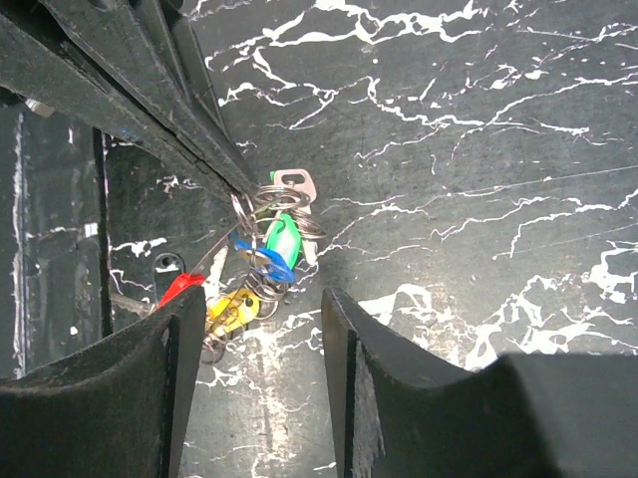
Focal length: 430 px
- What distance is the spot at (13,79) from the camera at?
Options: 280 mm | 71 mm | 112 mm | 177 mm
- 112 mm
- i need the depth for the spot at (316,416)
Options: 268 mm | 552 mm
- 268 mm
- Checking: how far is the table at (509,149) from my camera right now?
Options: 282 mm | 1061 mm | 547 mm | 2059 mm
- 282 mm
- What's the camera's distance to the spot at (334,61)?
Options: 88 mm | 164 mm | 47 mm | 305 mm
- 305 mm
